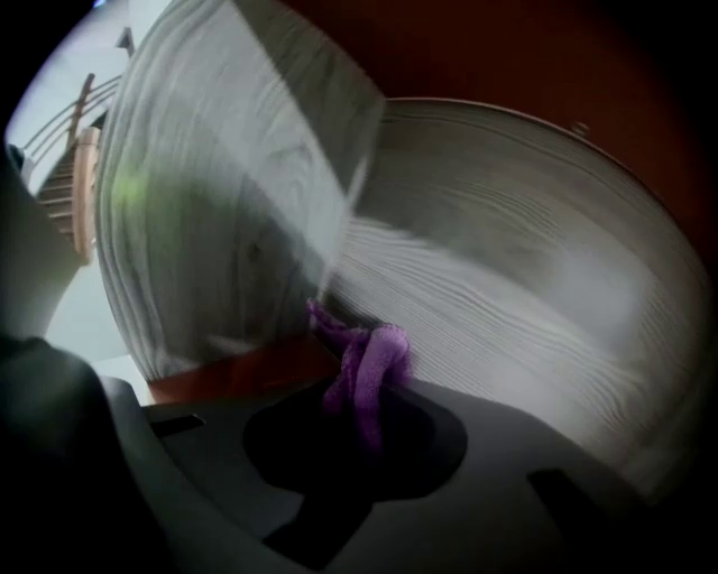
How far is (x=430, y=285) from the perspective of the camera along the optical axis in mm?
96

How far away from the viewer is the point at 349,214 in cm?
12.3

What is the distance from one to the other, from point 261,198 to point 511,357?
0.152 metres

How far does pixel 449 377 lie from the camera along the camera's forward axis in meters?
0.091

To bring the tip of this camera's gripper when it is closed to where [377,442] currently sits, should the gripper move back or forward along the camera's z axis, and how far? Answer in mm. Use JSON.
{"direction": "back", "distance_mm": 27}

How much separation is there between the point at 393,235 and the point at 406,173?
0.042 meters

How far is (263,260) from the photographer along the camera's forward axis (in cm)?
8.7

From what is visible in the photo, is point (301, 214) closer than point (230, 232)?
No

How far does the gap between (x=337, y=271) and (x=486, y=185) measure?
0.384 feet

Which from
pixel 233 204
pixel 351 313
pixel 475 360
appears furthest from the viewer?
pixel 351 313

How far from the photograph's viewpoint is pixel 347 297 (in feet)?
0.440

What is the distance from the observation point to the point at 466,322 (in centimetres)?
8.5

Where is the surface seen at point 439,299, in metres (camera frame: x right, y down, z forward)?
(0.046, 0.007, 0.093)

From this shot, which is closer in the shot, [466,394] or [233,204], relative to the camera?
[233,204]

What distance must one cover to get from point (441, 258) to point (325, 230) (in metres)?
0.078

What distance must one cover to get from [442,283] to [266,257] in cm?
10.1

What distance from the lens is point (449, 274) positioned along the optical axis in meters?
0.088

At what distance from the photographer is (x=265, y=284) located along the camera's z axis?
96mm

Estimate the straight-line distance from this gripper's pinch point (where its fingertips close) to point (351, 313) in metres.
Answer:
0.042

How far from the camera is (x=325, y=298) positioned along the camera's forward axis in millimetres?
149

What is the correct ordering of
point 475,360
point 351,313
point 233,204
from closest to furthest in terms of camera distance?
point 233,204
point 475,360
point 351,313

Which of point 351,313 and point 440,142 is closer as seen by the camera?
point 440,142

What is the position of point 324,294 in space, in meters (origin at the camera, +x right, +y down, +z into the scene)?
(-0.032, 0.006, 0.149)

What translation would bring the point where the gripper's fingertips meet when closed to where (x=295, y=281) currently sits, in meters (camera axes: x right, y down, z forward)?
(-0.039, -0.057, 0.008)

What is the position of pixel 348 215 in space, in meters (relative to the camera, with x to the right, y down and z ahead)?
(-0.009, -0.054, 0.123)

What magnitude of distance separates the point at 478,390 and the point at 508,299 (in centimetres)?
5.7

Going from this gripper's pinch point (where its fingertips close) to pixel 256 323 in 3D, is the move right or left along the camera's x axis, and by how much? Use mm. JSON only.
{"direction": "left", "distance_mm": 63}
